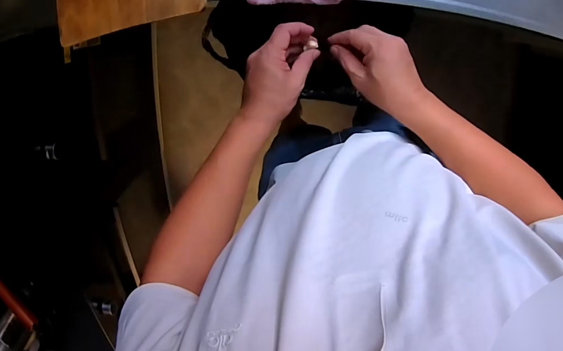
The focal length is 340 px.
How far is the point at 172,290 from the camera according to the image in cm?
32.2

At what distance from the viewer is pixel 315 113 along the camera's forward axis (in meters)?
1.310

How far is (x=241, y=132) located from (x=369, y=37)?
190 mm

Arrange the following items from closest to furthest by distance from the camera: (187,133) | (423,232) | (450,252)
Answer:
(450,252) < (423,232) < (187,133)

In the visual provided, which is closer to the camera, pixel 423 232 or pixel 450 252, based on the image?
pixel 450 252

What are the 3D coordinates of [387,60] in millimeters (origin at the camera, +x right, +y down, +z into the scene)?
(120, -134, 367)

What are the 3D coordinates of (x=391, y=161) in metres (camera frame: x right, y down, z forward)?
(0.106, -0.013, 0.316)

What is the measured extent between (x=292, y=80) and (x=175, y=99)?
38.87 inches

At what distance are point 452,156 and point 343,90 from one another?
0.776ft

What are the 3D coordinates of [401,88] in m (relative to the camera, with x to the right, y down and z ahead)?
(0.139, -0.103, 0.375)

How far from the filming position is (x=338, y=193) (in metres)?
0.281

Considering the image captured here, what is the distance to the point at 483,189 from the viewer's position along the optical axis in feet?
1.148

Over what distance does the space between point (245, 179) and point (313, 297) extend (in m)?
0.224

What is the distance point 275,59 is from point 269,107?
0.059 metres

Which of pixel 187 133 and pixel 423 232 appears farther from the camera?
pixel 187 133

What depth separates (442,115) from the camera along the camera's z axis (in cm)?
36.9

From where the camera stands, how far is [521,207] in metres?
0.304

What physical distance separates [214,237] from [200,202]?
0.144 feet

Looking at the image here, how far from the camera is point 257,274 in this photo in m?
0.242

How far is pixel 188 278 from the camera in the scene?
0.345 metres

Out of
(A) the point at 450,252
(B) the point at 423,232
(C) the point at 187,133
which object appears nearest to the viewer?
(A) the point at 450,252

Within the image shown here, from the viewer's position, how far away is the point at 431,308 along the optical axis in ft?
0.580
